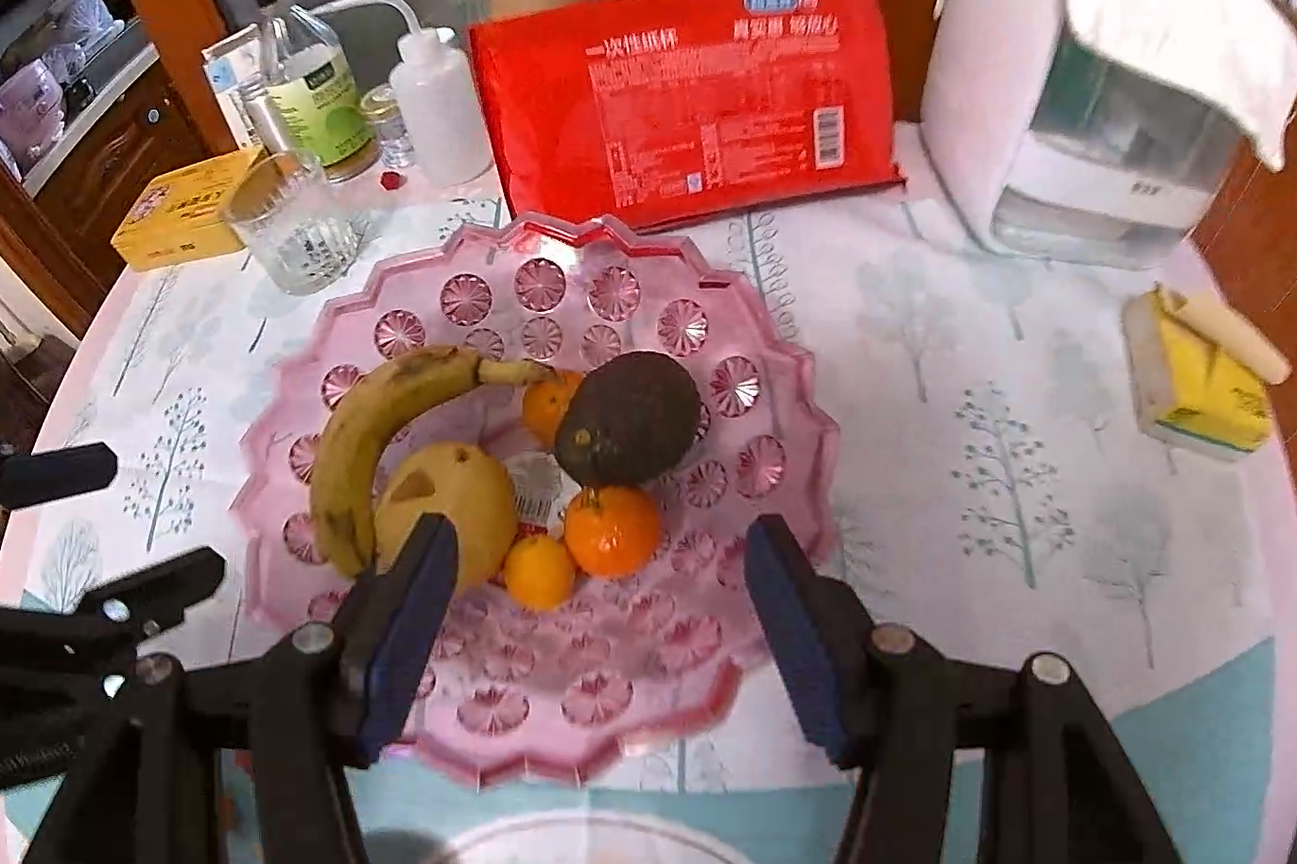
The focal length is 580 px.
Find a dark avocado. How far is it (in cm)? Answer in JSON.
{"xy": [627, 428], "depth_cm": 23.2}
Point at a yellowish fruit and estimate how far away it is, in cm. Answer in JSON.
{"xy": [454, 479], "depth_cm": 24.1}
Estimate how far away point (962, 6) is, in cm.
28.4
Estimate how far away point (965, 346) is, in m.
0.32
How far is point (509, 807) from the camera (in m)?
0.21
